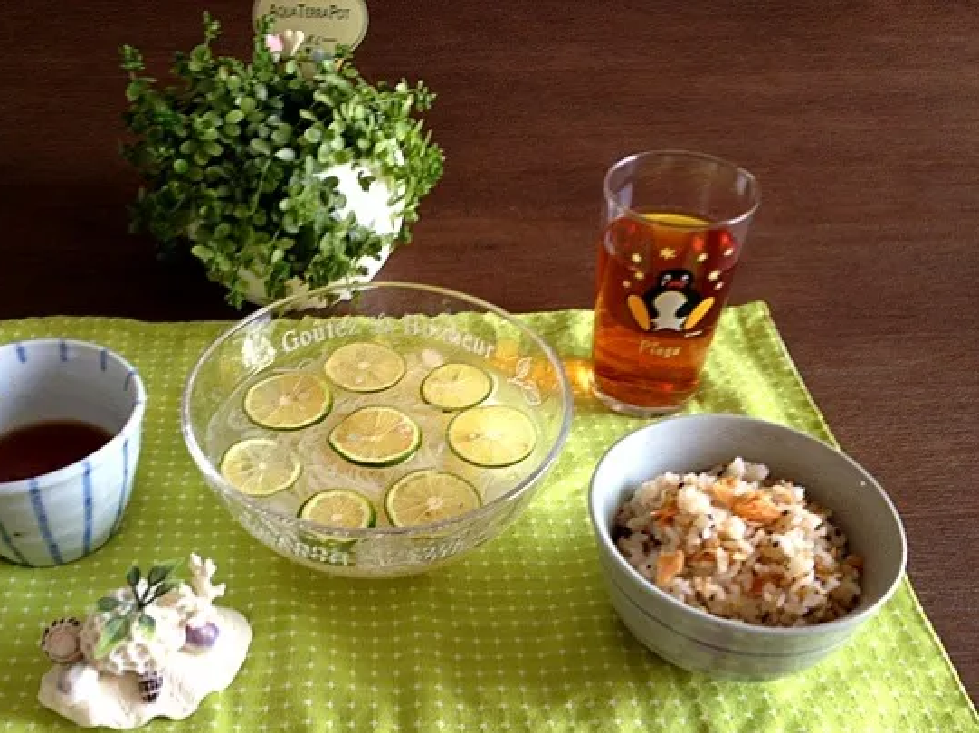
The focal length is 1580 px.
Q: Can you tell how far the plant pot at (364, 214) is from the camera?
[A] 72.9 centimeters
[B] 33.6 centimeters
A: A
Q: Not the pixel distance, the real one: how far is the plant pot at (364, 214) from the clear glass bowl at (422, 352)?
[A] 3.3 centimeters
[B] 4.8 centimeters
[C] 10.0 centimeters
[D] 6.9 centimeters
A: D
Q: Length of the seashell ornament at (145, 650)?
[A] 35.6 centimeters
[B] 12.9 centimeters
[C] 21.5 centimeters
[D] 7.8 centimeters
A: D
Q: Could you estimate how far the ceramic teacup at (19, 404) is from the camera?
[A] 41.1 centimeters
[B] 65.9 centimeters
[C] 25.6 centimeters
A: B
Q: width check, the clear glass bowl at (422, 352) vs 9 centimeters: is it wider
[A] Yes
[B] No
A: A
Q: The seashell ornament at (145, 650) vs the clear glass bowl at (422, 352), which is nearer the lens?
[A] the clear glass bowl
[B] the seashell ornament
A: B
